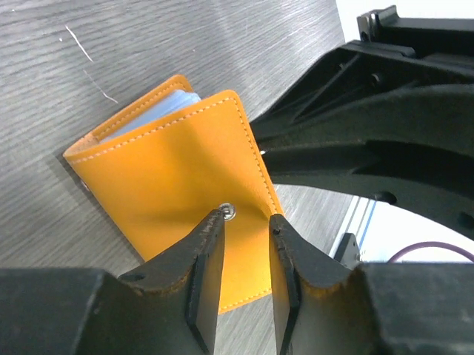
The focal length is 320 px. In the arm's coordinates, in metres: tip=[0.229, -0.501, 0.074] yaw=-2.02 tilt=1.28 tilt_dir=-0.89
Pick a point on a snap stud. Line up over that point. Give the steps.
Snap stud: at (229, 211)
Going straight down, the gripper lands at: (244, 217)
Offset right in the image ≈ -0.005 m
Offset up in the image ≈ 0.002 m
Image right, in the arm's axes = (cos(yaw), sin(yaw)) = (cos(-2.02), sin(-2.02)) = (-0.434, -0.901)
Image up, in the arm's axes = (-sin(yaw), cos(yaw)) = (0.901, -0.434)
Move = offset right × image right + offset up × image up = -0.005 × (-0.434, -0.901) + 0.002 × (0.901, -0.434) = (0.004, 0.004) m
New position = tip + move = (0.229, -0.501) + (0.004, 0.004) = (0.233, -0.497) m
Length of the move = √(0.004² + 0.004²) = 0.006 m
Lined up already (within 0.02 m)? 0.006 < 0.02, so yes
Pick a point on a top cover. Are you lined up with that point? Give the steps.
Top cover: at (173, 170)
Going straight down, the gripper lands at: (244, 217)
Offset right in the image ≈ -0.030 m
Offset up in the image ≈ 0.019 m
Image right, in the arm's axes = (cos(yaw), sin(yaw)) = (cos(-2.02), sin(-2.02)) = (-0.434, -0.901)
Image up, in the arm's axes = (-sin(yaw), cos(yaw)) = (0.901, -0.434)
Move = offset right × image right + offset up × image up = -0.030 × (-0.434, -0.901) + 0.019 × (0.901, -0.434) = (0.030, 0.019) m
New position = tip + move = (0.229, -0.501) + (0.030, 0.019) = (0.259, -0.482) m
Length of the move = √(0.030² + 0.019²) = 0.036 m
Lined up (within 0.02 m)? 0.036 ≥ 0.02, so no
